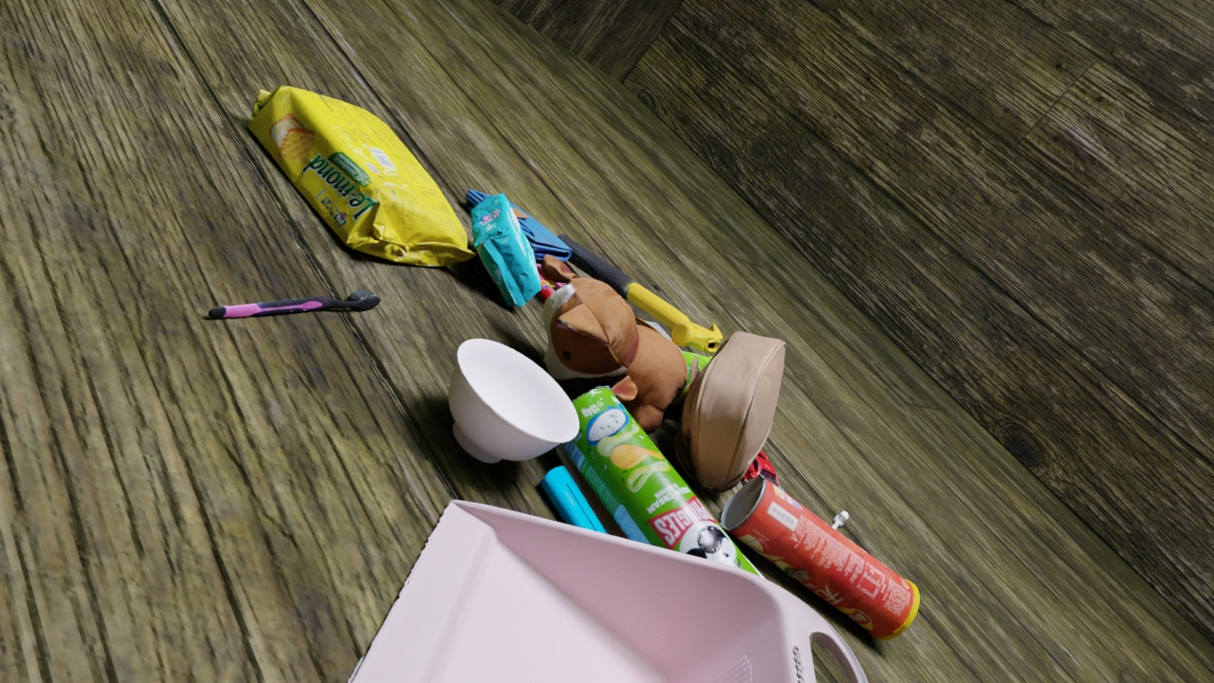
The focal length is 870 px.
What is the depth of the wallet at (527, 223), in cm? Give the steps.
Edges: (468, 190), (564, 260)
Physical size across the view ≈ 16.0 cm
Size in pixels = √((564 − 468)² + (260 − 190)²) = 119 px
Depth = focal length × physical size / size in pixels = 870 × 16.0 / 119 = 117.0 cm
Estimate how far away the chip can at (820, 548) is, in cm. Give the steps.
Edges: (732, 497), (911, 624)
Physical size across the view ≈ 22.9 cm
Size in pixels = √((911 − 732)² + (624 − 497)²) = 219 px
Depth = focal length × physical size / size in pixels = 870 × 22.9 / 219 = 91.0 cm
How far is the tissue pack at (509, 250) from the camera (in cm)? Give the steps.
Edges: (481, 201), (528, 301)
Physical size across the view ≈ 12.7 cm
Size in pixels = √((528 − 481)² + (301 − 201)²) = 110 px
Depth = focal length × physical size / size in pixels = 870 × 12.7 / 110 = 100.4 cm
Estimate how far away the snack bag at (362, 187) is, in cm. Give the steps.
Edges: (281, 85), (437, 266)
Physical size across the view ≈ 25.5 cm
Size in pixels = √((437 − 281)² + (266 − 85)²) = 239 px
Depth = focal length × physical size / size in pixels = 870 × 25.5 / 239 = 92.8 cm
